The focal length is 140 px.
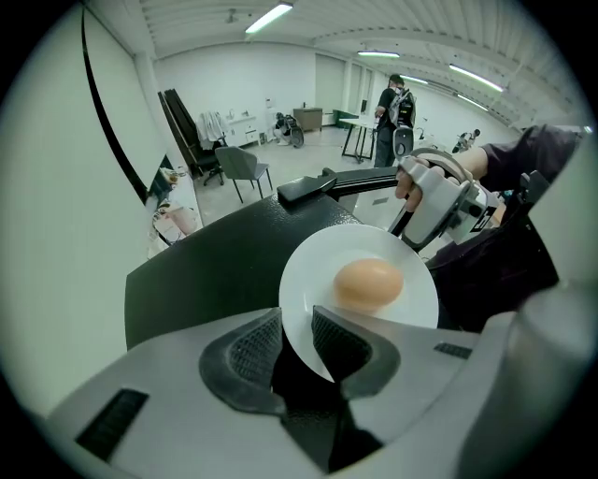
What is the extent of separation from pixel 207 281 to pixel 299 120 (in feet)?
17.63

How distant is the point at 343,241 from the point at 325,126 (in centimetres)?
663.2

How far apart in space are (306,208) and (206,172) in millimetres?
3570

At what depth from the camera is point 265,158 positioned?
9.546 ft

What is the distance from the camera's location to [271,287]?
13.2 cm

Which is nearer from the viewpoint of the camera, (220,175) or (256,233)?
(256,233)

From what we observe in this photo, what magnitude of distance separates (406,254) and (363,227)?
0.06m

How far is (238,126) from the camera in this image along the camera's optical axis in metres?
2.84

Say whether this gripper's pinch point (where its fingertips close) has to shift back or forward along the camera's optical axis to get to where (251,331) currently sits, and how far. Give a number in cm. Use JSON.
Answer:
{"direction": "back", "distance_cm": 4.0}

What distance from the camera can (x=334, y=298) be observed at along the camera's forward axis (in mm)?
126

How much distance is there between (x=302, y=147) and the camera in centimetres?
327.9

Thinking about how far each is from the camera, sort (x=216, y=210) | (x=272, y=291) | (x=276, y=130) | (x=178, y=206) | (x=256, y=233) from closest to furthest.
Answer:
(x=272, y=291) < (x=256, y=233) < (x=178, y=206) < (x=216, y=210) < (x=276, y=130)

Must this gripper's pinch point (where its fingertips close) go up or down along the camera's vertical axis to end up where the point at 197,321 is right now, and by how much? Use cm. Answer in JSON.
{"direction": "down", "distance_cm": 2.7}

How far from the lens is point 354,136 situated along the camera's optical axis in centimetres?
361.4

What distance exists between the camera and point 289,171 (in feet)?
8.13

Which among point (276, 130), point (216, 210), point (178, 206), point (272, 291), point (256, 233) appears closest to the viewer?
point (272, 291)

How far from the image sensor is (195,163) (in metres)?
2.39

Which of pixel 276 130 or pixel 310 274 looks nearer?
pixel 310 274

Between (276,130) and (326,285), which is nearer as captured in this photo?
(326,285)

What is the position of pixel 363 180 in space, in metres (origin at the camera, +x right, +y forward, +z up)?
(0.125, 0.241, 0.112)

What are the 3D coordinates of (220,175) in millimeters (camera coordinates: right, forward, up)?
(-1459, 2347, 1214)

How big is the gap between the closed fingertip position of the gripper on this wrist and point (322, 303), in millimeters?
20

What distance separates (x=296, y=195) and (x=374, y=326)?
0.18 metres

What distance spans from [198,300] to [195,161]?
3308mm

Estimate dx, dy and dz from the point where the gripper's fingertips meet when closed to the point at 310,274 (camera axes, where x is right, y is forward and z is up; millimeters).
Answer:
(4, 24, 19)

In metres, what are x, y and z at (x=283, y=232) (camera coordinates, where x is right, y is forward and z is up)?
(-0.017, 0.169, 0.008)

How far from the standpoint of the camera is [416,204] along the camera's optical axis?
143 millimetres
